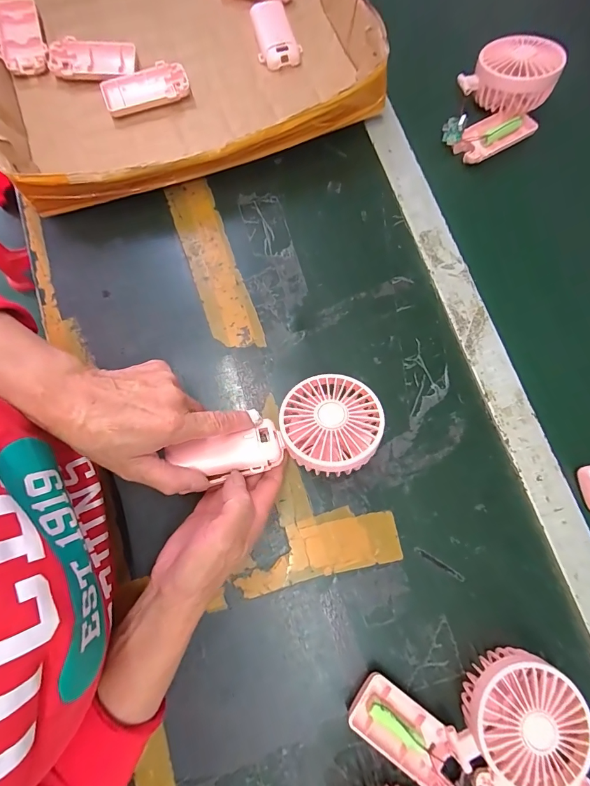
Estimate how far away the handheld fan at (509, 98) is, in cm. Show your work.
Edges: (526, 34), (468, 164)
Real span ≈ 15.9 cm
Apparent span = √((526 - 468)² + (164 - 34)²) = 142 px
Focal length ≈ 370 px
Distance from the camera = focal length · real span / apparent span = 370 · 15.9 / 142 = 41.4 cm
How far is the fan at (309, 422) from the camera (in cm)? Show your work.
Edges: (210, 483), (378, 400)
Real span ≈ 16.0 cm
Apparent span = √((378 - 210)² + (483 - 400)²) = 187 px
Distance from the camera = focal length · real span / apparent span = 370 · 16.0 / 187 = 31.7 cm
